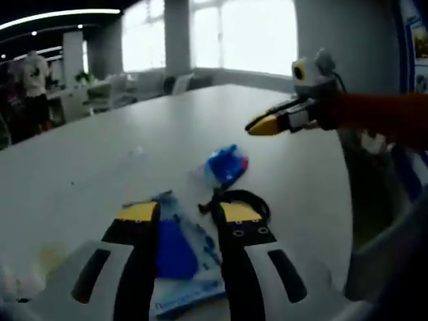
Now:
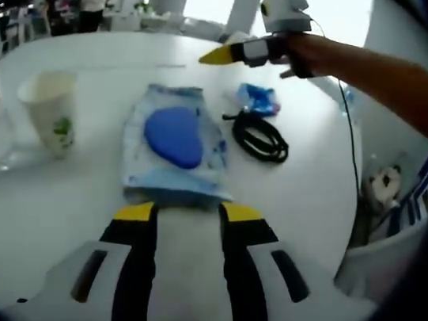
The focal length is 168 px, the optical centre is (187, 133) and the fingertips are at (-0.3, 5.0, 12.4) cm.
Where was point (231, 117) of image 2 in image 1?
[207, 206]
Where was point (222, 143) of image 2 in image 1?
[208, 239]
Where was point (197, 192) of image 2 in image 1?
[203, 297]
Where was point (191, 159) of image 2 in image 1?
[190, 268]
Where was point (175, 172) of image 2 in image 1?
[182, 285]
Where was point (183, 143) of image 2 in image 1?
[179, 255]
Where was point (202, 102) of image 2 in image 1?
[177, 205]
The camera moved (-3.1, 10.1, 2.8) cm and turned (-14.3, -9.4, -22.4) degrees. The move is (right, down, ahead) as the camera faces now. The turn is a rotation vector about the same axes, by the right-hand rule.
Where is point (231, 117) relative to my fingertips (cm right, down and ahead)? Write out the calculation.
In image 1: (207, 206)
Lens distortion: too large to triangulate
Depth ≈ 27.7 cm
Right of the camera ≈ 7.5 cm
Down from the camera ≈ -2.6 cm
Offset = (right, down, depth) − fingertips = (7.5, -2.6, 27.7) − (-0.3, 5.0, 12.4) = (7.8, -7.6, 15.3) cm
Would the fingertips close on that exact spot? no
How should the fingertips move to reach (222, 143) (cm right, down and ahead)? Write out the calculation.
In image 1: (208, 239)
Lens distortion: too large to triangulate
Depth ≈ 22.3 cm
Right of the camera ≈ 4.8 cm
Down from the camera ≈ 1.4 cm
Offset = (right, down, depth) − fingertips = (4.8, 1.4, 22.3) − (-0.3, 5.0, 12.4) = (5.1, -3.6, 9.9) cm
Would the fingertips close on that exact spot? no
